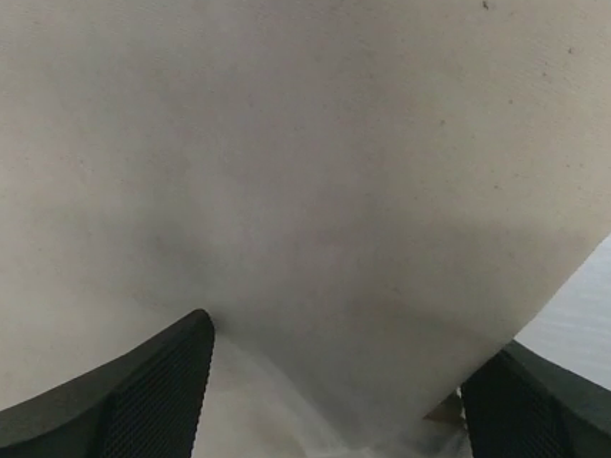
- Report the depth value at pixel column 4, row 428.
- 8.0 centimeters.
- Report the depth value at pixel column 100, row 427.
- 8.8 centimeters.
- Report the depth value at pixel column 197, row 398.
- 14.7 centimeters.
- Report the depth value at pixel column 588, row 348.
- 18.5 centimeters.
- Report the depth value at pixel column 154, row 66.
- 15.6 centimeters.
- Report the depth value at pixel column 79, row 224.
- 17.3 centimeters.
